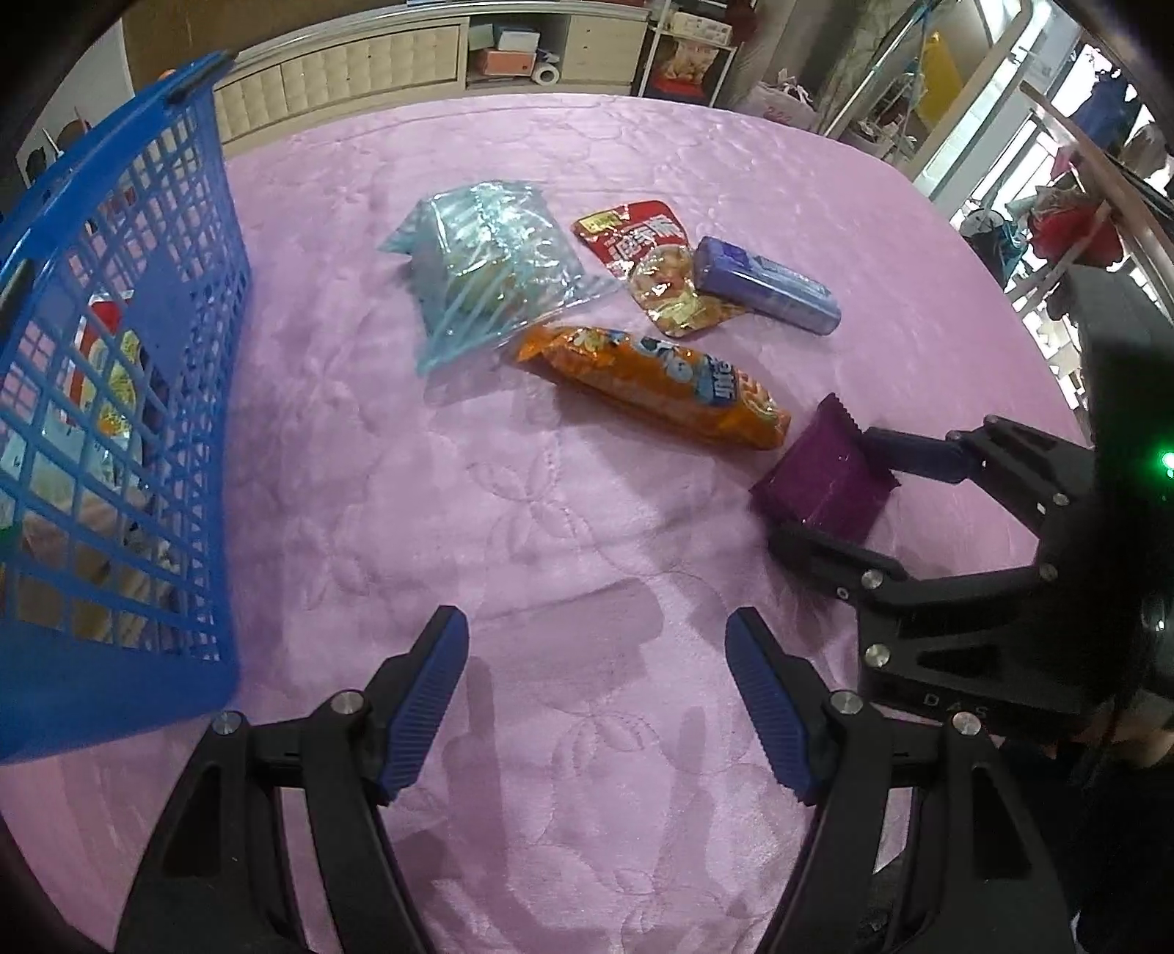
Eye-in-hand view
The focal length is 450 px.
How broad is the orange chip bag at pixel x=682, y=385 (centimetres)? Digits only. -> 2.7
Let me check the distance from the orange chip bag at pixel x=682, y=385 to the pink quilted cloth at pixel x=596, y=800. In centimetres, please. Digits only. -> 14.6
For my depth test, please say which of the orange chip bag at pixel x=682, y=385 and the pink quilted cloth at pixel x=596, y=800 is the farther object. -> orange chip bag
